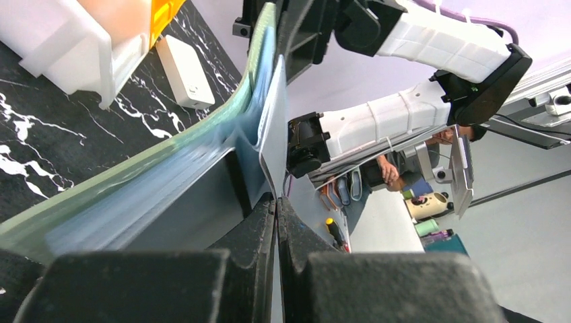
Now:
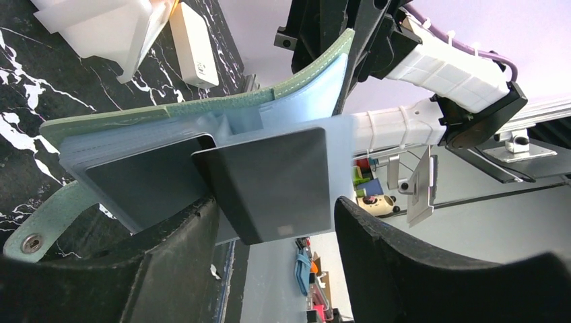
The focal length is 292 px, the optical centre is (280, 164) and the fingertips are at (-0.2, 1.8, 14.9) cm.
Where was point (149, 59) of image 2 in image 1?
[139, 89]
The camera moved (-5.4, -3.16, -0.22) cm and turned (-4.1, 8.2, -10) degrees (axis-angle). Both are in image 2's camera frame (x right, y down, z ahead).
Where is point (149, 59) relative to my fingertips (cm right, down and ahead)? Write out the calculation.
In image 1: (139, 89)
Lens distortion: small
Corrected for the turn = (139, 89) rotated by (4.1, -8.2, 10) degrees = (98, 29)
Shift in x = 98 - 149 = -51 px
Pixels from centre = 98 - 280 = -182 px
Depth = (focal length * move right - pixels from centre * move ahead) / shift = (292 * (-5.4) - (-182) * (-0.22)) / (-51) = (-1576.8 - 40.04) / (-51) = -1616.84 / (-51) = 31.7 cm
Right of the camera = (x - centre x) * depth / focal length = (149 - 280) * 31.7 / 292 = -14.2 cm
Down from the camera = (y - centre y) * depth / focal length = (59 - 164) * 31.7 / 292 = -11.4 cm
From the fingertips = (right, down, depth) - fingertips = (-14.2, -11.4, 31.7) - (-0.2, 1.8, 14.9) = (-14.0, -13.2, 16.8) cm
Between the fingers? no
